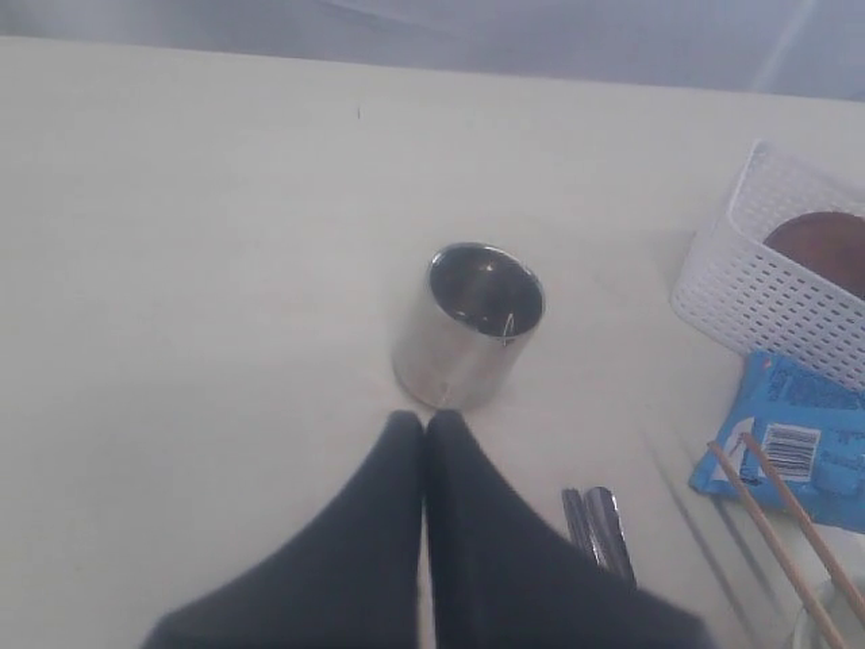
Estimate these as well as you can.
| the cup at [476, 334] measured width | 6.2 cm |
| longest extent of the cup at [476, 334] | 9.6 cm |
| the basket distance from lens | 44.5 cm |
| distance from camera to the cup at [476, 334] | 33.4 cm |
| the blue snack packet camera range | 39.7 cm |
